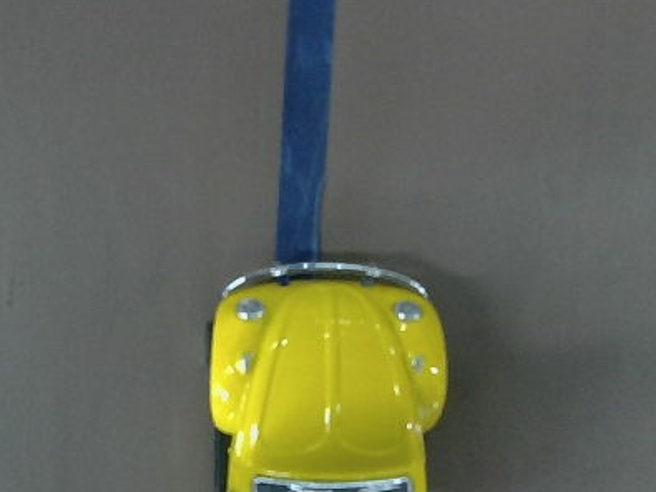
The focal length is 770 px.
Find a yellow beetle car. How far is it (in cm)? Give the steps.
Position in the image: (326, 349)
Opposite edges: (228, 466), (424, 466)
Apparent span = 424 - 228 = 196 px
Actual span ≈ 3.6 cm
Depth = focal length * actual span / apparent span = 770 * 3.6 / 196 = 14.1 cm
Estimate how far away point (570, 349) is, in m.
0.174
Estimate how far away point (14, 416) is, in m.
0.172
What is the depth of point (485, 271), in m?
0.171
